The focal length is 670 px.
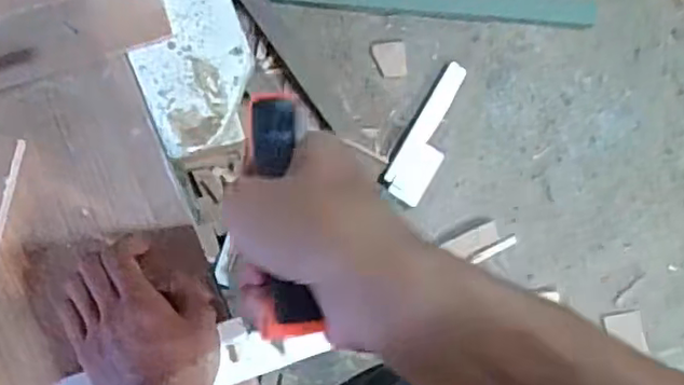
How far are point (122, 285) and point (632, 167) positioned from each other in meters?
1.15

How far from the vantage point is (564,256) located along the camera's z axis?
4.299 ft

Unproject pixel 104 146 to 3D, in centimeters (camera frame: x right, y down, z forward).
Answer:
(-17.9, -3.5, 50.7)

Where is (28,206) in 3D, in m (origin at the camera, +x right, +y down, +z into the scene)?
(-0.232, 0.011, 0.496)

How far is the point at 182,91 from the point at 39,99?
0.11m

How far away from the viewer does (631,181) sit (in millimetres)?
1330

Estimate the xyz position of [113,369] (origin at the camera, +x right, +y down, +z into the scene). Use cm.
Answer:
(-15.5, 12.0, 44.9)

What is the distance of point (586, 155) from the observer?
1314 millimetres

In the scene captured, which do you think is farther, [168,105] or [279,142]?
[168,105]

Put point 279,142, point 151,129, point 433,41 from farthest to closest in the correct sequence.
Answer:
point 433,41, point 151,129, point 279,142

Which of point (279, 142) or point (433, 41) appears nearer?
point (279, 142)

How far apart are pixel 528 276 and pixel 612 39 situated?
49.9cm

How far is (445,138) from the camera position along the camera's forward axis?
1274 mm

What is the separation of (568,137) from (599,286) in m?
0.30

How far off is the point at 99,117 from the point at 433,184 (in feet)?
2.74

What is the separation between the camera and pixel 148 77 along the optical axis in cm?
51.2

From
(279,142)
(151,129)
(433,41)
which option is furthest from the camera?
(433,41)

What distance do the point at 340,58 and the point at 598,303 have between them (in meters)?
0.70

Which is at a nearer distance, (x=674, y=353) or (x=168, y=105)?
(x=168, y=105)

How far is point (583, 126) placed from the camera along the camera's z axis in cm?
131.3

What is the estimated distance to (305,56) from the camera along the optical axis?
4.133ft

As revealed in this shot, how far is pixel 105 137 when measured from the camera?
507 mm

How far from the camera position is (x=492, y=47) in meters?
1.30
